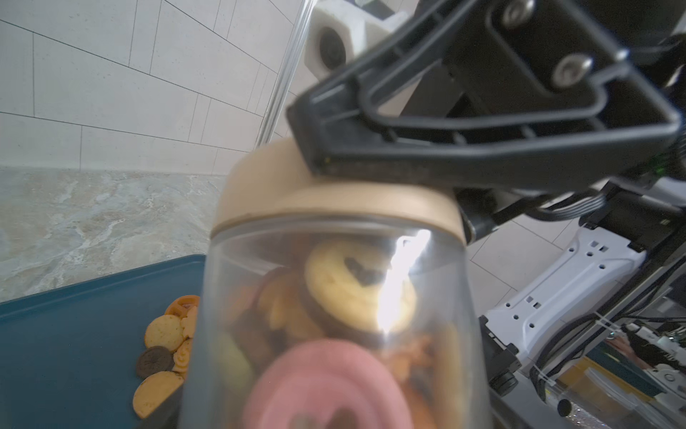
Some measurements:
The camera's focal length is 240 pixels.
Query: Distance of the surface at (612, 206) from the lens, in cm?
Result: ~32.1 centimetres
Query: depth of the surface at (64, 37)
Answer in cm.
Result: ~37.6 centimetres
Query: Quick one: depth of the surface at (250, 43), in cm?
Result: ~61.3 centimetres
